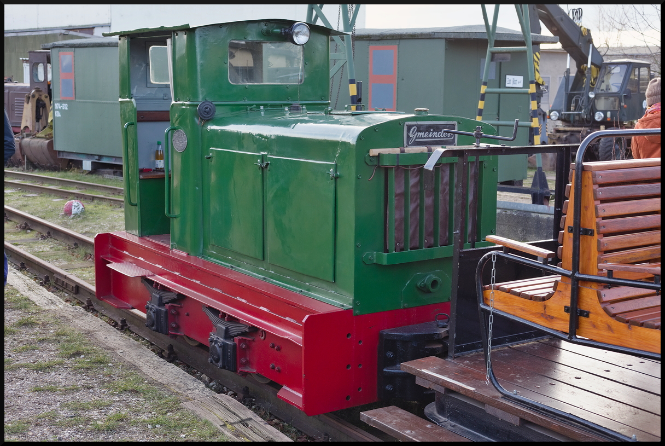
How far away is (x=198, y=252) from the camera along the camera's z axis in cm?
513

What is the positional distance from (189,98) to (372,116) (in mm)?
1495

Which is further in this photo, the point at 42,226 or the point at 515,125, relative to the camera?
the point at 42,226

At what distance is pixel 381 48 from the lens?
1262 cm

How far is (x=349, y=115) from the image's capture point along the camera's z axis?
14.2 ft

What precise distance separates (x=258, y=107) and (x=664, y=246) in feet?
10.2

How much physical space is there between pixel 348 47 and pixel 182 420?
560cm

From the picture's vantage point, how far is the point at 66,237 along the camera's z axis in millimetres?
9203

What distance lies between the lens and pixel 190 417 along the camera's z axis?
4082mm

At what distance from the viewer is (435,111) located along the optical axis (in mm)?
12203

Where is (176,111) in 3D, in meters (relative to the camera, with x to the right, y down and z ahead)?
(-1.17, -0.84, 5.01)

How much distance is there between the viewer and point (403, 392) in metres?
3.87

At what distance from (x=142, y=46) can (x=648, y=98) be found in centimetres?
428

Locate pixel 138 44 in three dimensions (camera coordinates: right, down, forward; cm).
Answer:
(-168, -155, 579)

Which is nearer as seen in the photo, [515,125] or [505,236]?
[515,125]

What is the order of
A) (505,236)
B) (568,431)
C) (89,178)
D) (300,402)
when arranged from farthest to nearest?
(89,178) → (505,236) → (300,402) → (568,431)

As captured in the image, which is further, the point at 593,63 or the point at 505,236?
the point at 593,63

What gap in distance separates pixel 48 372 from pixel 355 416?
231 cm

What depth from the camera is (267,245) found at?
14.7 feet

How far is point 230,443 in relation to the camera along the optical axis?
360cm

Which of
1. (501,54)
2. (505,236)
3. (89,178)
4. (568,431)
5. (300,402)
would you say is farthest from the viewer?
(89,178)

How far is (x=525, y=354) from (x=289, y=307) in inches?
54.2

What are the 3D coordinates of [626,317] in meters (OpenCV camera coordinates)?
(1.25, 0.40, 2.83)
